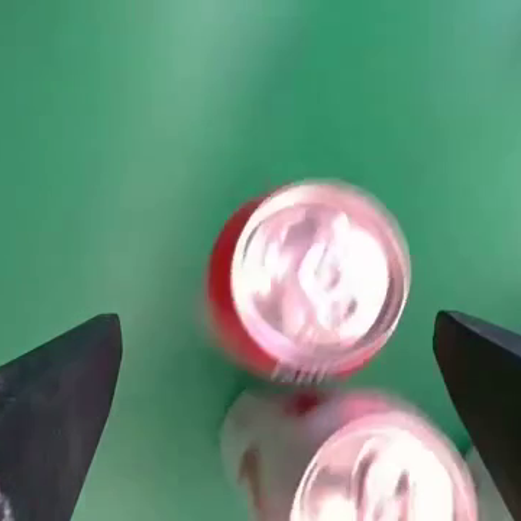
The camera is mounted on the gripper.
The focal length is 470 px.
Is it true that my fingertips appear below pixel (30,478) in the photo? No.
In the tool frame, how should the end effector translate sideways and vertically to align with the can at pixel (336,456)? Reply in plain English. Aligning the claw with the can at pixel (336,456) in the gripper's own frame takes 1.6 cm to the right and 4.3 cm down.
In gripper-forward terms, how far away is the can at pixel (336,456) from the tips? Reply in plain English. The axial distance from the jaws to the can at pixel (336,456) is 0.8 cm.
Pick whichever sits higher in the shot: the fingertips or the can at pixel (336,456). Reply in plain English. The fingertips are higher in the shot.
